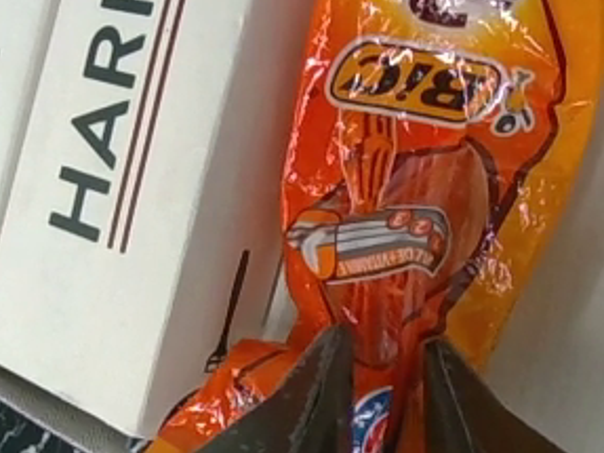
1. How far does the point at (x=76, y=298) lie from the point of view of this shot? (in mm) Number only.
182
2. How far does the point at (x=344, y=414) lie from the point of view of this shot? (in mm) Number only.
114
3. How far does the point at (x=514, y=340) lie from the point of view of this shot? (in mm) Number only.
158
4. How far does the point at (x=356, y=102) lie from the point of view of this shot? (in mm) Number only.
149
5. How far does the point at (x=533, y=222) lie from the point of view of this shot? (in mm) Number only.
143
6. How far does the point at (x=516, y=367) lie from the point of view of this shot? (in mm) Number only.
157
